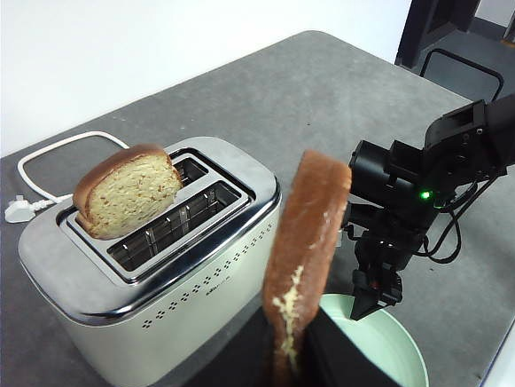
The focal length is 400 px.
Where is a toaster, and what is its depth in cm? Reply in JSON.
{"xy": [150, 293], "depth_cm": 34.8}
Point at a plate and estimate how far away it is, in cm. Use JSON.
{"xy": [394, 343], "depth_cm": 52.5}
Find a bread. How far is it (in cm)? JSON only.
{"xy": [305, 249], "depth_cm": 9.6}
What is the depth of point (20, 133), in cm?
69.6
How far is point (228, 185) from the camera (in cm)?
44.5
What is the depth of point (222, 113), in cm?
84.8
